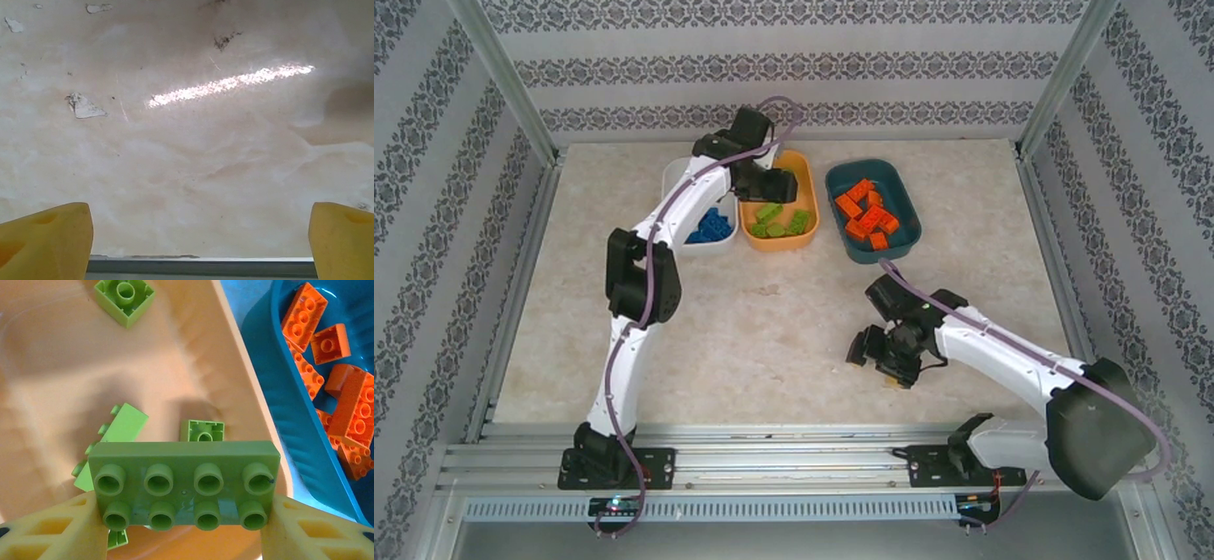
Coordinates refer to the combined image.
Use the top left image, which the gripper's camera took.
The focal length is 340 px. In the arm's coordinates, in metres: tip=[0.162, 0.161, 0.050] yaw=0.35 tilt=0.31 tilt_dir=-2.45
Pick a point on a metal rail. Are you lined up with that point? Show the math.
Metal rail: at (198, 267)
Where the gripper would land: (232, 128)
Offset right in the image ~ -0.015 m
Offset up in the image ~ -0.115 m
Image right, in the arm's axes = (cos(yaw), sin(yaw)) = (cos(0.35), sin(0.35)) = (0.939, 0.343)
Image up, in the arm's axes = (-sin(yaw), cos(yaw)) = (-0.343, 0.939)
Move = offset right * image right + offset up * image up = -0.015 * (0.939, 0.343) + (-0.115) * (-0.343, 0.939) = (0.025, -0.113) m
Goal = tip + move = (0.162, 0.161) + (0.025, -0.113) = (0.187, 0.048) m
Length of the move = sqrt(0.025**2 + (-0.113)**2) = 0.116 m
Lined up (within 0.02 m)? 0.116 >= 0.02, so no
